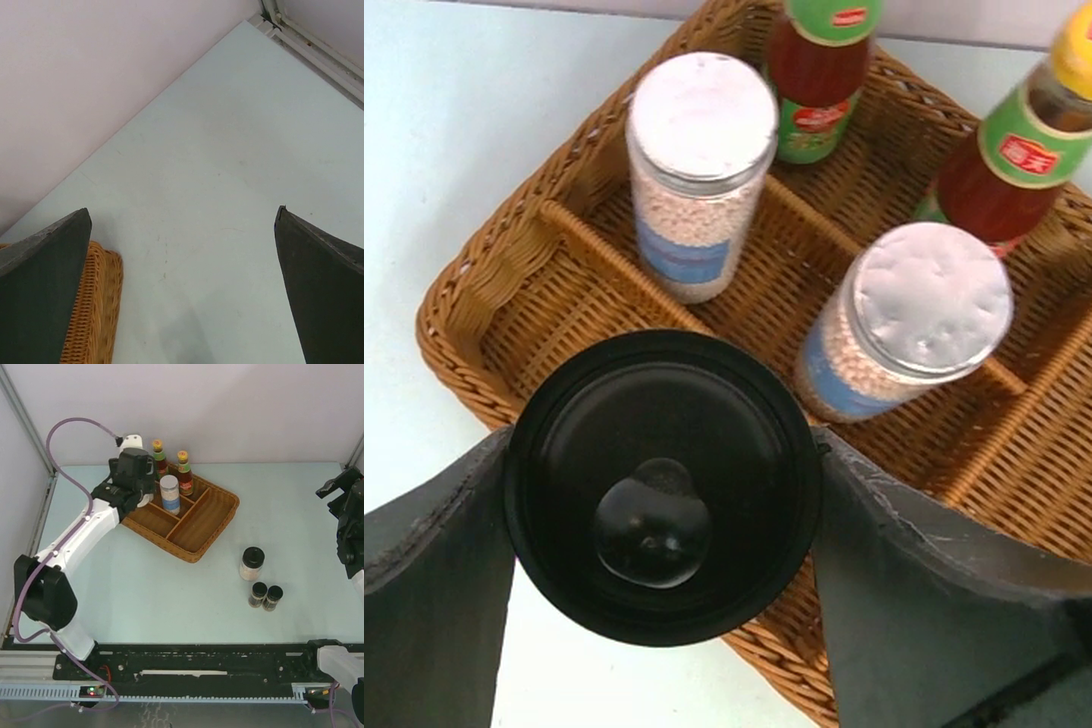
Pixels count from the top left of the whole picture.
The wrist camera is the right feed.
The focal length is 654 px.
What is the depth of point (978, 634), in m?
0.065
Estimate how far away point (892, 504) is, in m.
0.097
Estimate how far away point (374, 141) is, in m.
0.430
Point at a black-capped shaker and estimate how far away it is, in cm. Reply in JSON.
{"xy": [663, 494], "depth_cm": 11.8}
